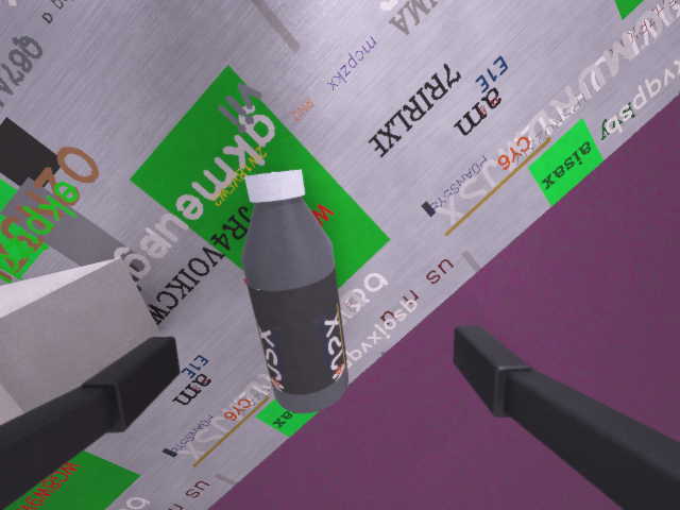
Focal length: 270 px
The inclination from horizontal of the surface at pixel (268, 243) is 32°.
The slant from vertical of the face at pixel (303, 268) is 71°.
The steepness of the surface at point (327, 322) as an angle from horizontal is 41°.
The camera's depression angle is 70°.
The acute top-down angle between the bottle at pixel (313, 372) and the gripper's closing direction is 85°.
